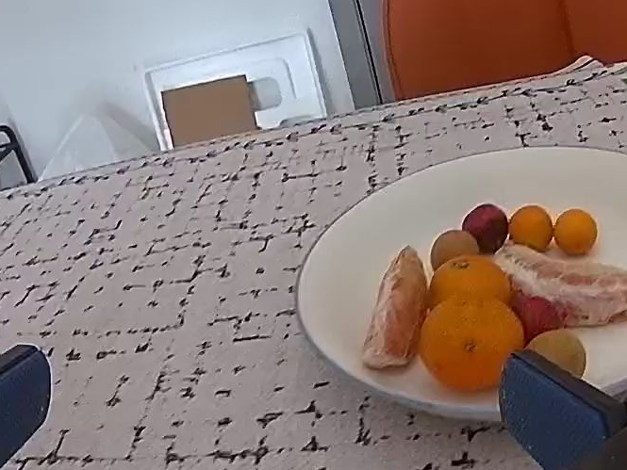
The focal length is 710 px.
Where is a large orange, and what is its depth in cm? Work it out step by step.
Position in the image: (468, 337)
Edge pixels: (440, 380), (497, 298)
Span in the image = sqrt((497 - 440)^2 + (380 - 298)^2) = 100 px
Physical span ≈ 4.0 cm
Depth = focal length * physical span / span in the image = 710 * 4.0 / 100 = 28.4 cm
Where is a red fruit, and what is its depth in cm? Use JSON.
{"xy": [484, 222], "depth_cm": 35.7}
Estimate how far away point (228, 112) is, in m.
1.862
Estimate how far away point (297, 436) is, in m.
0.291
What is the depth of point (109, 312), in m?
0.419
